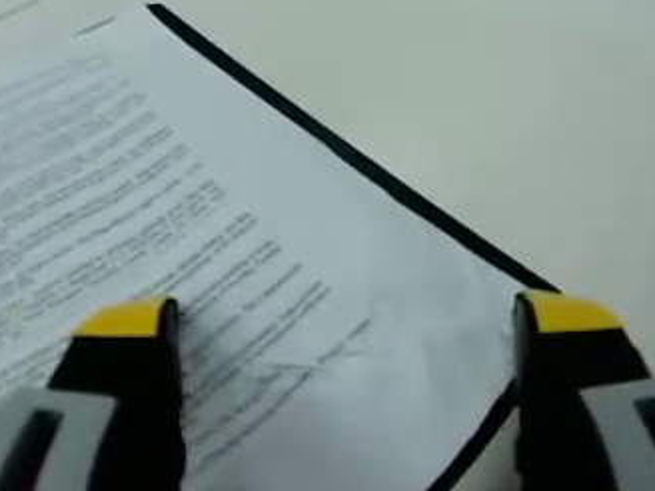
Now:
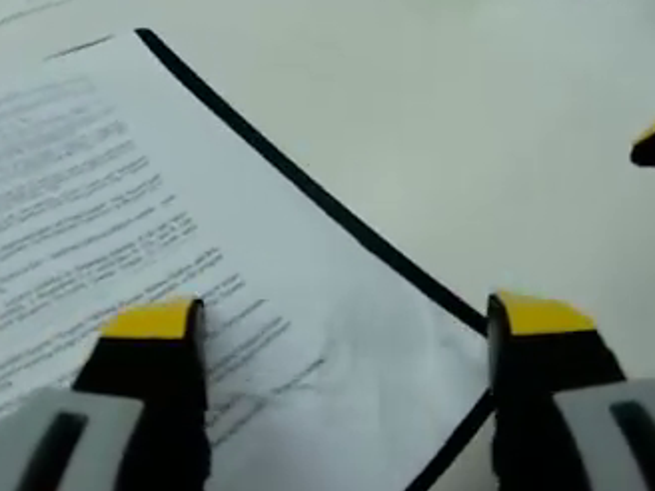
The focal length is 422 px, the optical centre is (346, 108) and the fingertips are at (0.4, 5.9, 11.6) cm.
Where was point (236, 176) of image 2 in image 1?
[263, 139]
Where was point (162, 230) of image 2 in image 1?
[191, 200]
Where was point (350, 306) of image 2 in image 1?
[391, 265]
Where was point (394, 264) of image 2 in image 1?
[434, 220]
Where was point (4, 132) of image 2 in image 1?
[20, 118]
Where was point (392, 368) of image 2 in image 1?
[439, 326]
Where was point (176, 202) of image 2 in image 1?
[202, 170]
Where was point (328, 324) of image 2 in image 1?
[370, 285]
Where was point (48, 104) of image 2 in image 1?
[63, 84]
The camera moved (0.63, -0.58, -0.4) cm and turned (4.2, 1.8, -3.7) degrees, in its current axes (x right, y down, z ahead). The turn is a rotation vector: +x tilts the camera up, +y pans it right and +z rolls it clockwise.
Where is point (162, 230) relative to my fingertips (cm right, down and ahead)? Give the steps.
Same point in image 1: (191, 200)
Lens distortion: too large to triangulate
Depth ≈ 15.3 cm
Right of the camera ≈ -7.4 cm
Down from the camera ≈ 4.9 cm
From the fingertips = (right, down, depth) - fingertips = (-7.4, 4.9, 15.3) - (0.4, 5.9, 11.6) = (-7.8, -1.0, 3.7) cm
Is that point where the fingertips would close? no
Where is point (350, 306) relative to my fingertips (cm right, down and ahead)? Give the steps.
Same point in image 1: (391, 265)
Lens distortion: too large to triangulate
Depth ≈ 14.2 cm
Right of the camera ≈ 0.1 cm
Down from the camera ≈ 7.2 cm
From the fingertips = (right, down, depth) - fingertips = (0.1, 7.2, 14.2) - (0.4, 5.9, 11.6) = (-0.3, 1.3, 2.6) cm
Is that point where the fingertips would close? no
